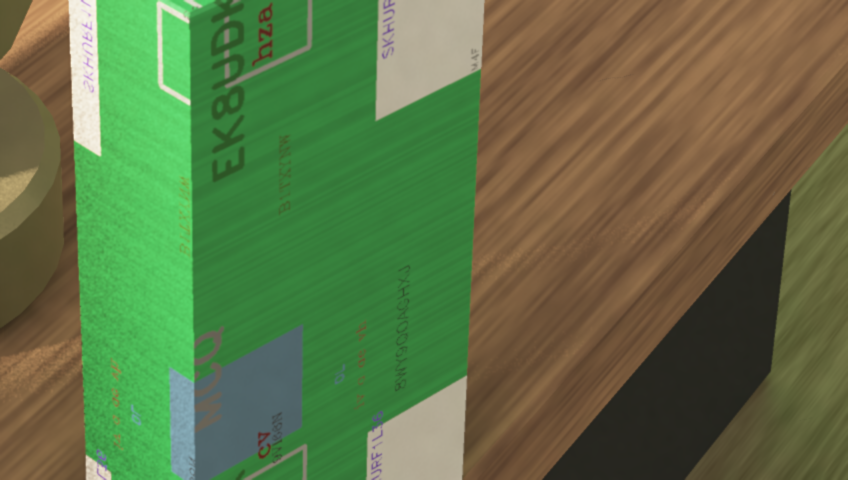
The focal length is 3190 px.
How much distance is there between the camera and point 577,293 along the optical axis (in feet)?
2.818

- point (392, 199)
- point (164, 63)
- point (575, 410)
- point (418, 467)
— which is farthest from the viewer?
point (575, 410)

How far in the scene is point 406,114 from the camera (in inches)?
27.94

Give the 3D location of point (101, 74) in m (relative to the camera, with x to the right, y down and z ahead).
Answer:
(-0.068, -0.035, 0.675)

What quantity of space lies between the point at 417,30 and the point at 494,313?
0.165 metres

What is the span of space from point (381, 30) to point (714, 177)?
0.238 metres

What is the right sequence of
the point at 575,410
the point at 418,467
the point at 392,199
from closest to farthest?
the point at 392,199 → the point at 418,467 → the point at 575,410

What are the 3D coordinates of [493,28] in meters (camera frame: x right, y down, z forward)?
(0.021, -0.065, 0.974)

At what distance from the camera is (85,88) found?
2.235 ft

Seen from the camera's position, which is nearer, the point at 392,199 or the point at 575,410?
the point at 392,199

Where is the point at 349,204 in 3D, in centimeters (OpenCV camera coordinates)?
(-1.7, -0.8, 70.9)

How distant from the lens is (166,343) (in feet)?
2.288

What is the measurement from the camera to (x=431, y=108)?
28.16 inches

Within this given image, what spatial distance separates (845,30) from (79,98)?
0.360 meters

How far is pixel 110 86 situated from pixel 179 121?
22mm

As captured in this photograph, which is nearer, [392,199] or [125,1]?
[125,1]

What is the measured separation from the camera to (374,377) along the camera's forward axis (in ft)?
2.440

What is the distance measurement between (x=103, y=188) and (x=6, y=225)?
13.4 cm

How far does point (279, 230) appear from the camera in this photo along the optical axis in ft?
2.278

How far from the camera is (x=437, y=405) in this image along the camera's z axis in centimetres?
76.7

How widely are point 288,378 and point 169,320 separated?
0.128 ft

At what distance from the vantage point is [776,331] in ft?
7.939
